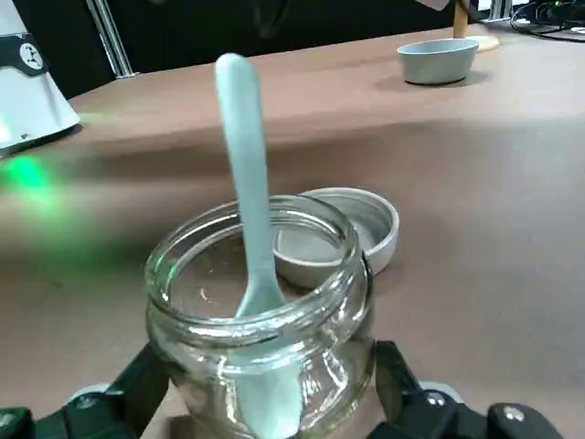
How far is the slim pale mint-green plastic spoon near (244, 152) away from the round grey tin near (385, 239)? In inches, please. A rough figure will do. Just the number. 5
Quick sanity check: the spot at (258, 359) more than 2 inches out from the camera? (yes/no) Yes.
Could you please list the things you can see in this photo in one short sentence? I can see a glass jar with a mint-green utensil in it, a shallow round grey dish, a pale bowl, part of a white device, some dark cables and black gripper fingers on or around a brown table.
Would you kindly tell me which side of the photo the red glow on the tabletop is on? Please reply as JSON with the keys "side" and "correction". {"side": "left", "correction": "The glow is green, not red."}
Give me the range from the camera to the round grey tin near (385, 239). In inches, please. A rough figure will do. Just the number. 8
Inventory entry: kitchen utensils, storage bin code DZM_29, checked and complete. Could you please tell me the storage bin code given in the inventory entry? The code is DZM_29.
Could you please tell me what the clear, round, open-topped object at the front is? It is a glass jar.
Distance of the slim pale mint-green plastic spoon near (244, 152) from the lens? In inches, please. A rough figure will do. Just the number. 4
